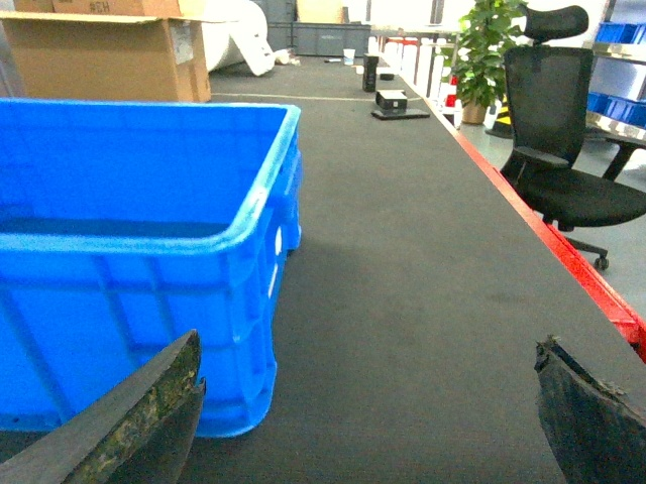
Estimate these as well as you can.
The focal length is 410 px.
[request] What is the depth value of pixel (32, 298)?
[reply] I'd estimate 23.0 centimetres.
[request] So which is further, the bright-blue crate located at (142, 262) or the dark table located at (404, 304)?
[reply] The farther one is the dark table.
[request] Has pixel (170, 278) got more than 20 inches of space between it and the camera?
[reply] nope
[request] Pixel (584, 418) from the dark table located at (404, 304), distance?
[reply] The distance is about 35.8 centimetres.
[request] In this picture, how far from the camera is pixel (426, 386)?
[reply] The depth is 34.2 centimetres.
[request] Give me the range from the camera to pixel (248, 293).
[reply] About 26.1 centimetres.
